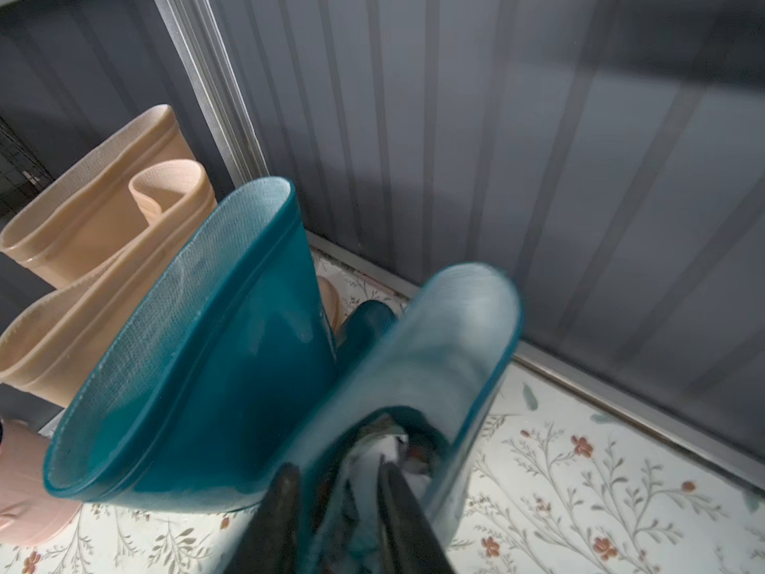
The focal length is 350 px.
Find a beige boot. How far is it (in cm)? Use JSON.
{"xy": [51, 347], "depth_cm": 16.4}
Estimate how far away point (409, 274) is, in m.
0.504
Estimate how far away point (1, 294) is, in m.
0.388
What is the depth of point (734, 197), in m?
0.217
